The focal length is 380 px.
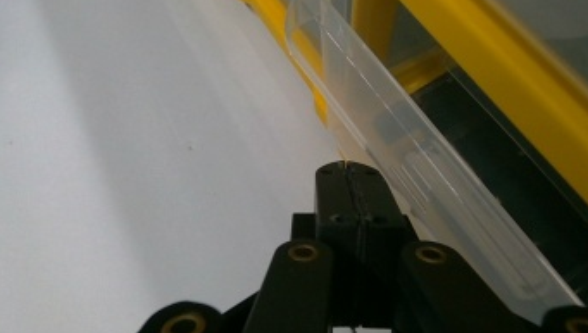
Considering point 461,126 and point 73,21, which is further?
point 73,21

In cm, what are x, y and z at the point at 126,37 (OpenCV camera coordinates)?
(-10.6, -8.3, 24.2)

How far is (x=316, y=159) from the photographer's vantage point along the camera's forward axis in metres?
0.196

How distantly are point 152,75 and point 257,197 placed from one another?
0.104 metres

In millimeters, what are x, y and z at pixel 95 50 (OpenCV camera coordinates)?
(-125, -73, 240)

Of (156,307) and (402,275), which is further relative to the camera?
(156,307)

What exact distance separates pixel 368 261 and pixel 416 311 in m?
0.016

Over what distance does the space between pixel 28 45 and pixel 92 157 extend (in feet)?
0.337

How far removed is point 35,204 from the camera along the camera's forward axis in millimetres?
204

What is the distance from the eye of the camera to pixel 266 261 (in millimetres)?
179

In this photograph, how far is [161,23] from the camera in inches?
9.58

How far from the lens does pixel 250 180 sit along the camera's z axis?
0.195 m

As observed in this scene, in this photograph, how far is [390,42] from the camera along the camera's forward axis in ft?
0.475

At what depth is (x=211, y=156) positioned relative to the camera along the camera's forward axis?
0.203 m

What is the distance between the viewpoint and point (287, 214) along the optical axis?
7.34 inches

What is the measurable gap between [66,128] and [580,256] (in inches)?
10.64

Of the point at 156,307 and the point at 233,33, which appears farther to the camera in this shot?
the point at 233,33
